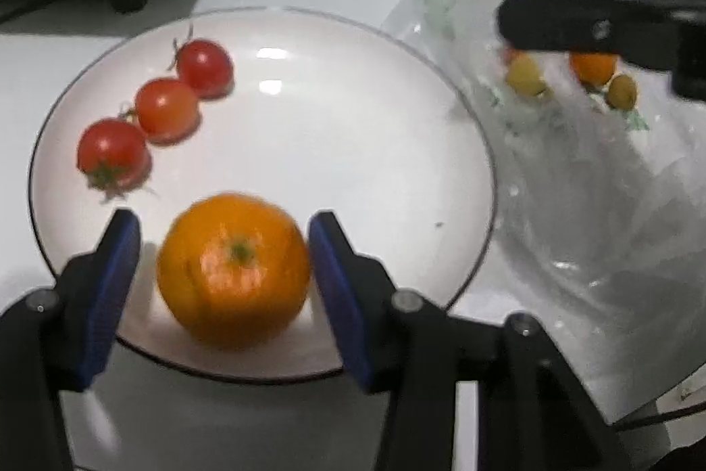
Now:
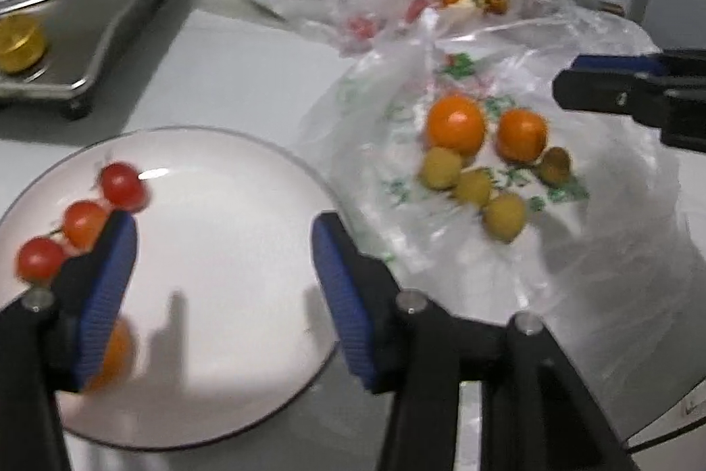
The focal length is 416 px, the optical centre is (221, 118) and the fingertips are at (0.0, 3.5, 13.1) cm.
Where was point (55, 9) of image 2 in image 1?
out of view
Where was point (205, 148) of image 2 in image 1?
[296, 30]
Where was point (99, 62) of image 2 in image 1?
out of view
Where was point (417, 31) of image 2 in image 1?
out of view
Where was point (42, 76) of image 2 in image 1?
out of view
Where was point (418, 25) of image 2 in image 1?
out of view
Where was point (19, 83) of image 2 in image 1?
out of view
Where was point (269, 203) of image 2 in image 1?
[373, 90]
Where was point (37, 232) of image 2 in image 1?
[104, 114]
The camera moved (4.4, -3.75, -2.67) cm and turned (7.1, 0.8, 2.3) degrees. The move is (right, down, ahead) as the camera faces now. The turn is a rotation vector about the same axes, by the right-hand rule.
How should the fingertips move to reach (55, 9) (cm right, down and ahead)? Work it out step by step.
Same point in image 1: out of view, so can't triangulate
Depth ≈ 30.2 cm
Right of the camera ≈ -13.1 cm
Down from the camera ≈ -8.5 cm
Offset = (right, down, depth) − fingertips = (-13.1, -8.5, 30.2) − (0.0, 3.5, 13.1) = (-13.1, -12.0, 17.1) cm
If I closed now, would that point be between the fingertips? no
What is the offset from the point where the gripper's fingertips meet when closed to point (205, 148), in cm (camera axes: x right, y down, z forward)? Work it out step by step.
Same point in image 1: (296, 30)
Lens distortion: small
Without the rotation = (296, 30) rotated by (-7.1, -0.8, -2.3) degrees = (286, 80)
Shift in x = 286 − 205 = 81 px
Pixels from centre = 286 − 221 = 65 px
Depth = (focal length × move right − pixels from centre × move ahead) / shift = (416 × 4.4 − 65 × (-2.67)) / 81 = (1830.4 − (-173.55)) / 81 = 2003.95 / 81 = 24.7 cm
Right of the camera = (x − centre x) × depth / focal length = (205 − 221) × 24.7 / 416 = -0.9 cm
Down from the camera = (y − centre y) × depth / focal length = (148 − 118) × 24.7 / 416 = 1.8 cm
Offset = (right, down, depth) − fingertips = (-0.9, 1.8, 24.7) − (0.0, 3.5, 13.1) = (-0.9, -1.7, 11.6) cm
If I closed now, would that point be between the fingertips? no
